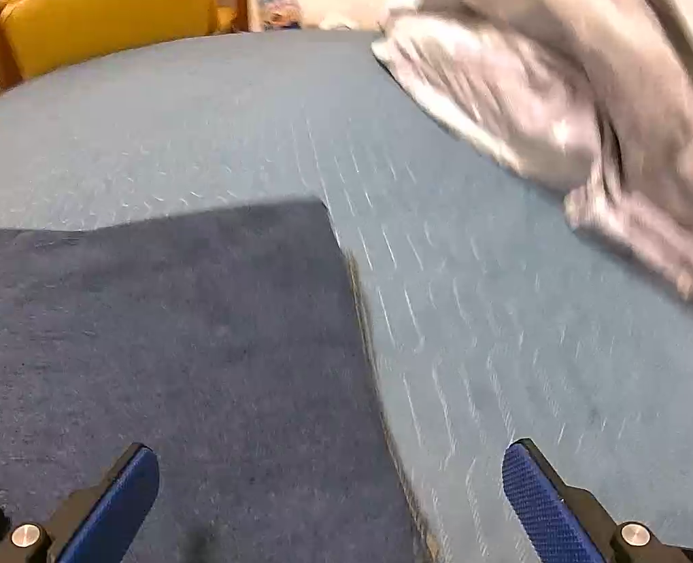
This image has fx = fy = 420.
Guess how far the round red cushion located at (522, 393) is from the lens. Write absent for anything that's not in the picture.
absent
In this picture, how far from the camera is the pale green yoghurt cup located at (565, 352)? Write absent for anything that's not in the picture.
absent
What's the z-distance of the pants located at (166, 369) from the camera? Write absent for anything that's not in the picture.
170 mm or so.
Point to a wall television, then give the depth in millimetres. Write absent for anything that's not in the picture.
absent
